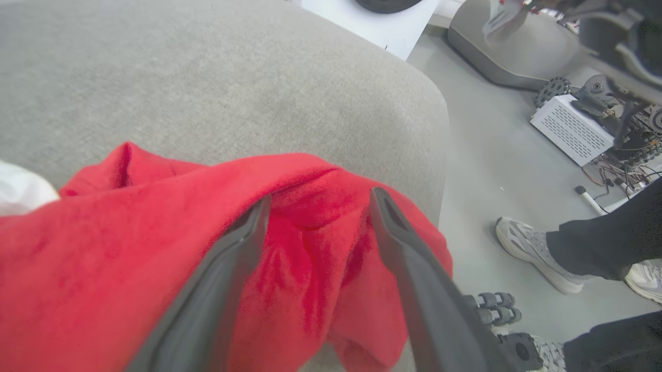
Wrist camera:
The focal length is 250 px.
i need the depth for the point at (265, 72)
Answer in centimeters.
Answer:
That's 23.7 centimeters.
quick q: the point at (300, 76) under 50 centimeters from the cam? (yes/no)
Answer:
Yes.
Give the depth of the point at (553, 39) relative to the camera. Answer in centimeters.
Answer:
I'd say 131.5 centimeters.
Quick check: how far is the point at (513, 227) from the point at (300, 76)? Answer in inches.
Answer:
My estimate is 30.1 inches.
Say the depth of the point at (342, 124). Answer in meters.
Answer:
Its depth is about 0.233 meters.
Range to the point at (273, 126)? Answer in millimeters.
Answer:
Its depth is about 198 millimeters.
